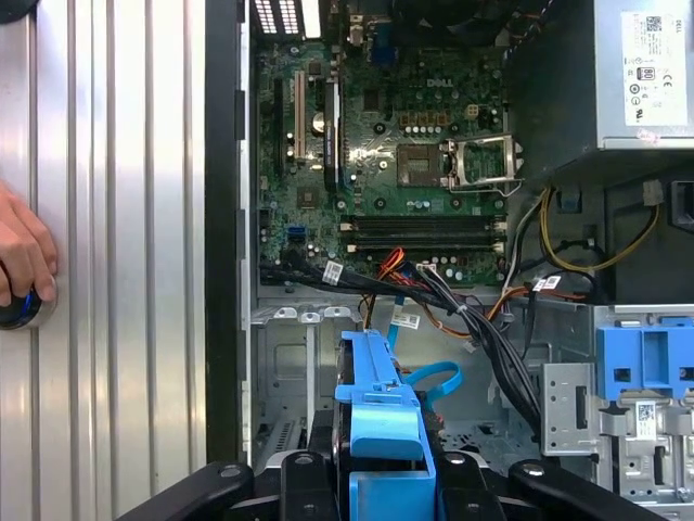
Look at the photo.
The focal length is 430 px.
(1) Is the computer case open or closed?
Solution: Open
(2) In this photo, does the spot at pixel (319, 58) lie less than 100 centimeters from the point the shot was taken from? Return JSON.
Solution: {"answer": true}
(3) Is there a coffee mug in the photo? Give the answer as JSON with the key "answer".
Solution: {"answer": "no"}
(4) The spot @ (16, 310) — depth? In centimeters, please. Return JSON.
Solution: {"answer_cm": 40.5}
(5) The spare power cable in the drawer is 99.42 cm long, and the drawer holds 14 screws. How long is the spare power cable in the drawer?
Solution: The spare power cable is 99.42 cm long.
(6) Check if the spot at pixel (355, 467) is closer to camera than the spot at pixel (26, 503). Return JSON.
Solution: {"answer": true}
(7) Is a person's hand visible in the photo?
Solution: Yes, a person's hand is visible at the left edge.
